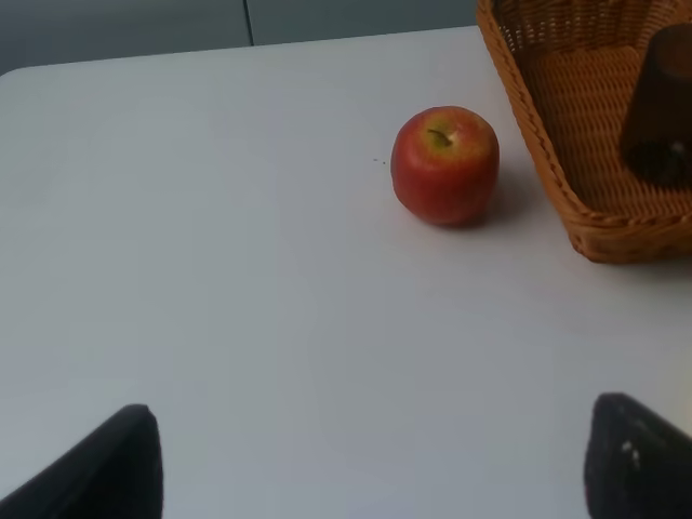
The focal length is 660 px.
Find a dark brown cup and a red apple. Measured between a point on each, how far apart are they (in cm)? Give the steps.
Dark brown cup: pixel (661, 102), depth ≈ 46.0 cm
Red apple: pixel (444, 163), depth ≈ 45.5 cm
Gap across the image ≈ 15.6 cm
Depth gap = 46.0 − 45.5 = 0.5 cm
Total distance = √(gap across the image² + depth gap²) = √(15.6² + 0.5²) = 15.6 cm
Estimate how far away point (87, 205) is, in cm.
52.7
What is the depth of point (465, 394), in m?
0.41
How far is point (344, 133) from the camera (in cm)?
57.8
